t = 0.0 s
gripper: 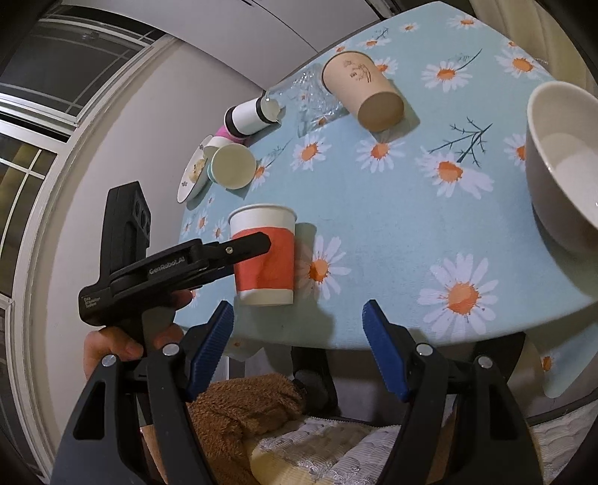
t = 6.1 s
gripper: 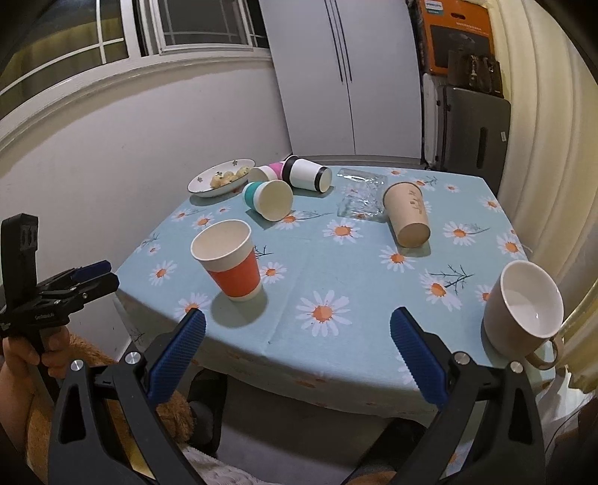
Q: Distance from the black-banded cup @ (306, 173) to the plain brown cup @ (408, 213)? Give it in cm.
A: 23.5
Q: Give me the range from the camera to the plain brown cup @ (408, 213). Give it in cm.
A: 28.8
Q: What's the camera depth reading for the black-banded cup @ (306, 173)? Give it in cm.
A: 45.1
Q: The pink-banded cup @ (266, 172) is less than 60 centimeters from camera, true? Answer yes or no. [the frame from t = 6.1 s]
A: yes
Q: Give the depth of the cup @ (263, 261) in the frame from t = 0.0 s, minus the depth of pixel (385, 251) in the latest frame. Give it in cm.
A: -11.6
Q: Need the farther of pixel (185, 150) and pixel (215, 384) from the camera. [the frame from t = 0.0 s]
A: pixel (185, 150)
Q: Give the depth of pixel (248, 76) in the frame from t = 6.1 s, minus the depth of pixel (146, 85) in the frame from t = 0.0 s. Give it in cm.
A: 34.9
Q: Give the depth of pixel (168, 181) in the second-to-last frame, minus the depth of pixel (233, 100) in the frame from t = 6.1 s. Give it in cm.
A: -21.5
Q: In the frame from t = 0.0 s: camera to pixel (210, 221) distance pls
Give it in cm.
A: 43.8
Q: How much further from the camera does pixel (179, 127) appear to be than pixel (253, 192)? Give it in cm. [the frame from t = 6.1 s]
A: 36.5
